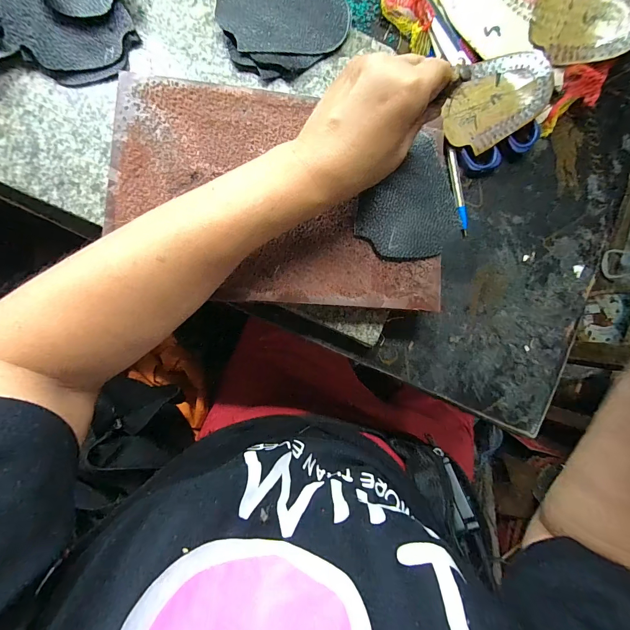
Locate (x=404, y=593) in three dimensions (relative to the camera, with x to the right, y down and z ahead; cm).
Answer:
(4.9, 15.3, 18.2)

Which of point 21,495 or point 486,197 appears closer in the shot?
point 21,495

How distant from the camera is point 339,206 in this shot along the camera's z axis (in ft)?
0.934

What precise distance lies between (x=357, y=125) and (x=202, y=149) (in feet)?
0.455

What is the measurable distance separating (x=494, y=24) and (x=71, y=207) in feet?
1.433

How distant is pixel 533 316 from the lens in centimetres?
34.2

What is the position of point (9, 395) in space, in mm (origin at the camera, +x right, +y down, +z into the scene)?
(-149, 39, 162)

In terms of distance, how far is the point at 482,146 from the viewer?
333 mm

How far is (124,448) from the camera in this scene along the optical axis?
40.9 centimetres

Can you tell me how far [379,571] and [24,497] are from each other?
18.3cm

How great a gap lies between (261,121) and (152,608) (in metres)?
0.324

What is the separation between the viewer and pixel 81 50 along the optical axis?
10.98 inches

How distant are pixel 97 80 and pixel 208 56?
3.84 inches

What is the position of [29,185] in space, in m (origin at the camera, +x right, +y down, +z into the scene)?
(-0.238, -0.108, 0.277)

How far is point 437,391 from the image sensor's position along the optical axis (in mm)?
327

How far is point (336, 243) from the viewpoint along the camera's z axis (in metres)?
0.283

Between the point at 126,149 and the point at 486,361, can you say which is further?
the point at 486,361

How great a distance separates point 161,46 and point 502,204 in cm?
36.0

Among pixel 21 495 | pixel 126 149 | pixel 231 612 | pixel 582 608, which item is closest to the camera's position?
pixel 21 495

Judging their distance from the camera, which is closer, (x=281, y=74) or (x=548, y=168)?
(x=281, y=74)

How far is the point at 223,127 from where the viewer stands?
0.276 m

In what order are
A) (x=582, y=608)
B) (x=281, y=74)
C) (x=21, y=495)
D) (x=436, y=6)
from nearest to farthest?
1. (x=21, y=495)
2. (x=582, y=608)
3. (x=281, y=74)
4. (x=436, y=6)

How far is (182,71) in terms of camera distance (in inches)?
11.65
